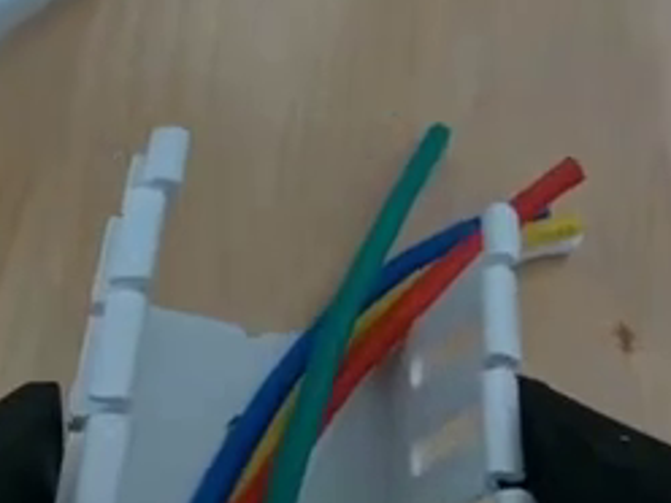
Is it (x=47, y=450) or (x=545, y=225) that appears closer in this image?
(x=47, y=450)

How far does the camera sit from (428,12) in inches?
8.18

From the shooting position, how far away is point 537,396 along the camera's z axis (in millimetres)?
106

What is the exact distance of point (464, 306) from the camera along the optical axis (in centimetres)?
12.8

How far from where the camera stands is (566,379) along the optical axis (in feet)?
0.54

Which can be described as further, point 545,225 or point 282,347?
point 545,225

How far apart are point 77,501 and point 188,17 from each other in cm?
11.9

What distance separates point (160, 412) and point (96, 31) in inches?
3.27

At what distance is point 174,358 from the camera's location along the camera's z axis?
14.2 cm

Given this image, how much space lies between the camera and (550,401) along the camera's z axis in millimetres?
104

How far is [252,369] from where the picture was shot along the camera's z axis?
0.475ft

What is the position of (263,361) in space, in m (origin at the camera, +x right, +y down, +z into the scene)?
(-0.012, 0.018, 0.146)

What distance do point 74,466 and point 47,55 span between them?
0.10 meters

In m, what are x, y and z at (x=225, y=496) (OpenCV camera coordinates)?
(-0.016, 0.036, 0.127)

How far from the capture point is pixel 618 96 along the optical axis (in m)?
0.21

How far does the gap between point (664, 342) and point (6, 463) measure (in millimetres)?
134

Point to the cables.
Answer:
(317, 412)

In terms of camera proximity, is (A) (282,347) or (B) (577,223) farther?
(B) (577,223)
